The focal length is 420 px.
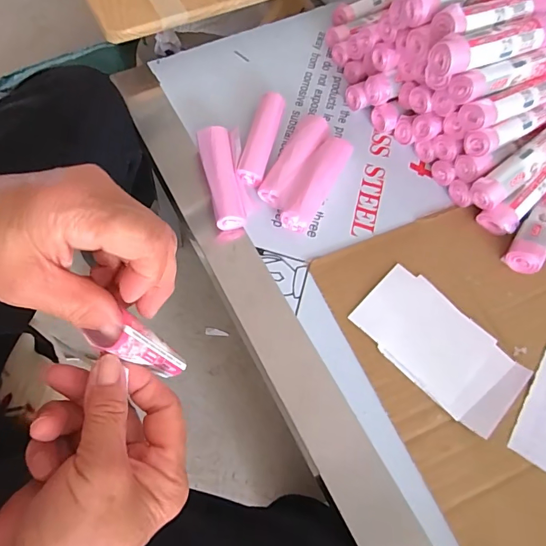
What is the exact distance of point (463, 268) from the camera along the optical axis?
0.440m

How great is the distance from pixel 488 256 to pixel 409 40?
0.228 meters

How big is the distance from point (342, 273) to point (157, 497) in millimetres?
279

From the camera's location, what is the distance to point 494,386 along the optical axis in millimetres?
389

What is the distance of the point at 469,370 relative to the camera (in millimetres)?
395

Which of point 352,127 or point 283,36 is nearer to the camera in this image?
point 352,127

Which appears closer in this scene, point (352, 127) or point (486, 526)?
point (486, 526)

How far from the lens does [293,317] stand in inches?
15.96

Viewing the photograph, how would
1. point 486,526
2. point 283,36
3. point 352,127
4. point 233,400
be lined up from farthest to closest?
1. point 233,400
2. point 283,36
3. point 352,127
4. point 486,526

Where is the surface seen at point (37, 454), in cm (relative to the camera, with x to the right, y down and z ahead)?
(-11.5, 8.8, 19.2)

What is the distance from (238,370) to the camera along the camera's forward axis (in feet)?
2.740

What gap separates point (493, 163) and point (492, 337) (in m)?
0.171

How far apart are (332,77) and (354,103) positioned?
5.9cm

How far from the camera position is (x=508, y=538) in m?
0.352

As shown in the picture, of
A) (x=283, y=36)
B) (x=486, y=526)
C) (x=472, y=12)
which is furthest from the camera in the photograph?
(x=283, y=36)

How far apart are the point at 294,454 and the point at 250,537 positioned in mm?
472

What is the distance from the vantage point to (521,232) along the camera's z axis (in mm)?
442

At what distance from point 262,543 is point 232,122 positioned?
1.342ft

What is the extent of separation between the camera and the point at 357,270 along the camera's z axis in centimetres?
42.4

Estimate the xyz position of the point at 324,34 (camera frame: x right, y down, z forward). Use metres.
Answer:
(0.066, -0.318, 0.561)

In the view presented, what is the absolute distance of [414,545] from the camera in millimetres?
343

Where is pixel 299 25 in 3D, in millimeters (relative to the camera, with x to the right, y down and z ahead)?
(33, -336, 565)
